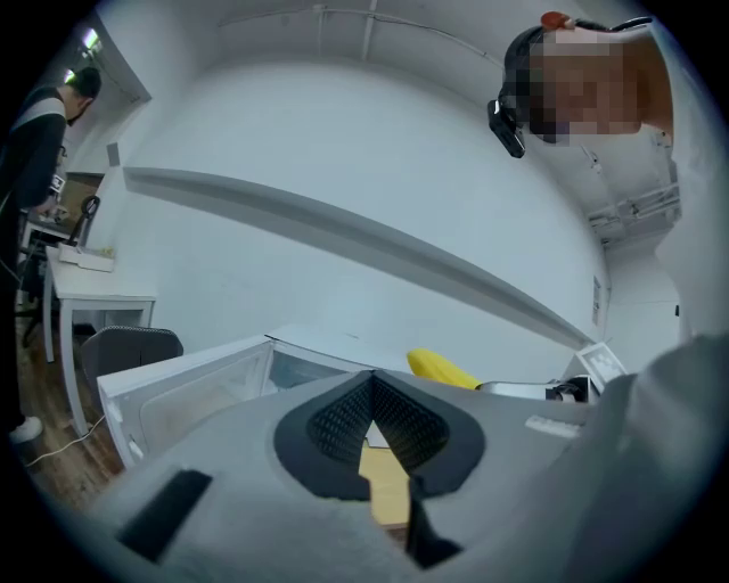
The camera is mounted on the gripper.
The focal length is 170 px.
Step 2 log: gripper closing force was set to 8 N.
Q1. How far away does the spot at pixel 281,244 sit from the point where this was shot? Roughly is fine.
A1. About 80 cm

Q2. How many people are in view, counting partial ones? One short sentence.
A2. There are two people in view.

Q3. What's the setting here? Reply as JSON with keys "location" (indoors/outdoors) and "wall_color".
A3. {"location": "indoors", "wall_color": "white"}

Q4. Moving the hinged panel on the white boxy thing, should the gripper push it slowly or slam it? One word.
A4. Slowly

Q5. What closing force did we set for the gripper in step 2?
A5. 8 N

